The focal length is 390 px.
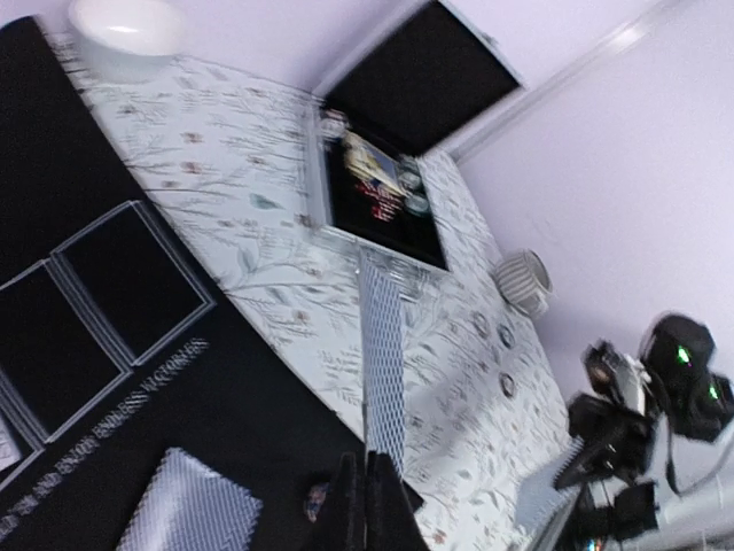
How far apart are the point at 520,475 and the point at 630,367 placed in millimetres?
261

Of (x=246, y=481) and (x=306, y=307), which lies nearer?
(x=246, y=481)

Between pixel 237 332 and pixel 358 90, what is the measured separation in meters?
0.34

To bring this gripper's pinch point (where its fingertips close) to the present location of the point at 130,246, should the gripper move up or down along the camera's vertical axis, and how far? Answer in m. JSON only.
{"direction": "up", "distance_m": 0.069}

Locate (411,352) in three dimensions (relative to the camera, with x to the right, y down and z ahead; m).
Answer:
(0.052, 0.090, 0.420)

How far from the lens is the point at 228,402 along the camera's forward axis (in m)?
0.25

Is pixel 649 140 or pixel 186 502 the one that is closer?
pixel 186 502

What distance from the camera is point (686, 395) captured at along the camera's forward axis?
303 millimetres

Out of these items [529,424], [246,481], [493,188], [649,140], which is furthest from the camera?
[493,188]

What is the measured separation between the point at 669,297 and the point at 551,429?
33.7 centimetres

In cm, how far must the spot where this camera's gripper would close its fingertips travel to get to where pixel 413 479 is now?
28.6

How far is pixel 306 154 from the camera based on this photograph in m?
0.44

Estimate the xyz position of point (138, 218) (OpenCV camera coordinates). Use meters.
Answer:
(-0.162, -0.037, 0.248)

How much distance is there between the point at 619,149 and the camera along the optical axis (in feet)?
2.08

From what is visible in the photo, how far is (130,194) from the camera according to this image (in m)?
0.25

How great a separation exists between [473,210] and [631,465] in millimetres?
570

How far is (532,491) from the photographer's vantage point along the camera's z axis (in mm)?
271

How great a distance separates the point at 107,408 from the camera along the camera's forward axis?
0.19 m

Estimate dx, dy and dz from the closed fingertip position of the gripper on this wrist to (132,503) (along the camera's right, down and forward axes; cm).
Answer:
(-13.6, 8.5, 8.0)

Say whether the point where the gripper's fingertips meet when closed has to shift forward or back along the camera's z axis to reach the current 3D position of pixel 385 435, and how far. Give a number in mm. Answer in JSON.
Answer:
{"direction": "forward", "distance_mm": 33}

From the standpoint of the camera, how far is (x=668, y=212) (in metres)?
0.58

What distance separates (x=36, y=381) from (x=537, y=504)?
38.0cm

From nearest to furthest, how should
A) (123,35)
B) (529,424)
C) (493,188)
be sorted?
(123,35), (529,424), (493,188)

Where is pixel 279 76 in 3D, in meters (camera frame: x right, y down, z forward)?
(-0.116, -0.265, 0.481)

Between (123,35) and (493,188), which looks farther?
(493,188)

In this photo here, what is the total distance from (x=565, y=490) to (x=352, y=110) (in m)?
0.50

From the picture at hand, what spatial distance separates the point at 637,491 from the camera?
439 millimetres
